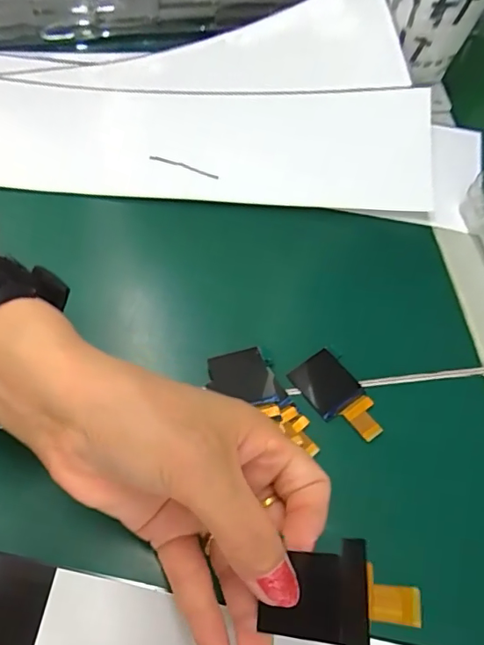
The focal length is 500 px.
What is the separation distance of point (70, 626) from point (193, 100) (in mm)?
322

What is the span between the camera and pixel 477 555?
0.769 ft

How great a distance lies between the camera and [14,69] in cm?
35.1

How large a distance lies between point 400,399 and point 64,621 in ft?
0.646

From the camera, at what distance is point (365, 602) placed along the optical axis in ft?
0.471

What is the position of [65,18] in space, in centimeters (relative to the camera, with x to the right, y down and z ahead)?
(-11.8, -18.9, 35.9)

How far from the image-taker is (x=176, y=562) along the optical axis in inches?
6.70

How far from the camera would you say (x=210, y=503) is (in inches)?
5.86

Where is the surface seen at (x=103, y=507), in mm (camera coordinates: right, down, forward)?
(-54, 72, 176)

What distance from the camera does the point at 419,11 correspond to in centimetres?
34.9

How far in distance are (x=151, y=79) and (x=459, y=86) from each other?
269mm

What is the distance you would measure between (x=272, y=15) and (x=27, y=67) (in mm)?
163

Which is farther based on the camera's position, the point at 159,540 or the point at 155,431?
the point at 159,540

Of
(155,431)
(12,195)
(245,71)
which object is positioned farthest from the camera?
(245,71)

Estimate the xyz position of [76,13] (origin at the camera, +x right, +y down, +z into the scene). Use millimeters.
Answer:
(-110, -190, 358)

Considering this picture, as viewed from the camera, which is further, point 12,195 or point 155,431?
point 12,195

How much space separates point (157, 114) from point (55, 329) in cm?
22.3

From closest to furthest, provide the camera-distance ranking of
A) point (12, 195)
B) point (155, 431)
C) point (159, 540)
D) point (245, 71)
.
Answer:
point (155, 431)
point (159, 540)
point (12, 195)
point (245, 71)

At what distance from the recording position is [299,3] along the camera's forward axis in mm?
375

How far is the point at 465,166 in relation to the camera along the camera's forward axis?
39.4cm

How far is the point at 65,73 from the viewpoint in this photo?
355 mm

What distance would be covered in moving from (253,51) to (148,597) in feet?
1.100

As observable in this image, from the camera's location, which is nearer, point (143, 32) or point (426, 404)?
point (426, 404)
